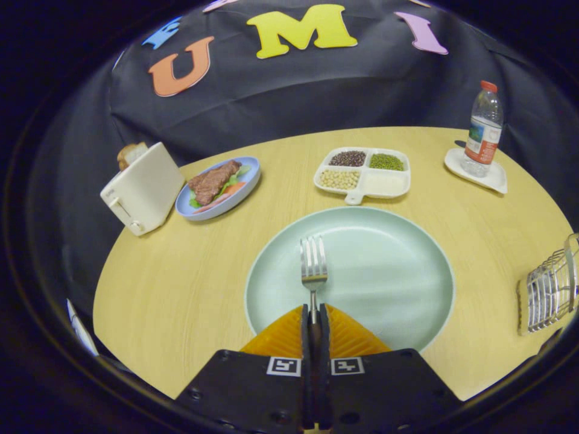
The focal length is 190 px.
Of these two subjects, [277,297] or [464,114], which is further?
[464,114]

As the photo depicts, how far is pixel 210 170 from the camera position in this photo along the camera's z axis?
409mm

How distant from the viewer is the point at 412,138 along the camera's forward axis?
0.41 m

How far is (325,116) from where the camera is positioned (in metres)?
0.61

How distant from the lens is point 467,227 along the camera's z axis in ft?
0.59

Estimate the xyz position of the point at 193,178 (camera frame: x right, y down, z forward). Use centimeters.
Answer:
(-22.6, -10.1, 40.5)

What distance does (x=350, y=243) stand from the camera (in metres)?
0.22

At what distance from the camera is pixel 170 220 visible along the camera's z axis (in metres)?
0.40

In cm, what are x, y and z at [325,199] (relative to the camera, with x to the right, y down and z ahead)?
(5.6, -3.2, 30.2)

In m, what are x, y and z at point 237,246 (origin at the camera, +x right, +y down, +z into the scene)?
(-0.077, 0.048, 0.278)

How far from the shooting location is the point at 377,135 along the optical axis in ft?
1.49

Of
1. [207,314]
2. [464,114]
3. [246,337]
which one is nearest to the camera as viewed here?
[246,337]

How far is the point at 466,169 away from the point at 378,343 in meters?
0.39

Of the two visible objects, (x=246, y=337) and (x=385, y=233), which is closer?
(x=246, y=337)

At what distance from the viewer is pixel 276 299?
0.19m

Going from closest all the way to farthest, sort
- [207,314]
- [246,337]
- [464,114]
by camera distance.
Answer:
[246,337] < [207,314] < [464,114]

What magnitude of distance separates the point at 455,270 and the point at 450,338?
0.09 meters

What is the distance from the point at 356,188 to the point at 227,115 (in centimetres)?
61.8

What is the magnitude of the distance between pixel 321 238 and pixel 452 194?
0.761 ft

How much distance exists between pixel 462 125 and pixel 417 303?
908mm

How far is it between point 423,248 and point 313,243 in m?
0.13

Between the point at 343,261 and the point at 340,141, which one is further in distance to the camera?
the point at 340,141

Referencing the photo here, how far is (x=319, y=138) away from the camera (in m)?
0.52
